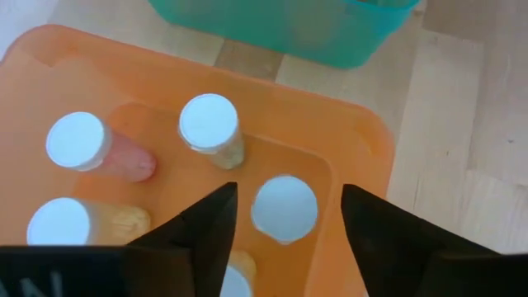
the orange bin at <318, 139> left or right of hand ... Right
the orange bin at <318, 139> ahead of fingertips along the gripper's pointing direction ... 5.7 cm
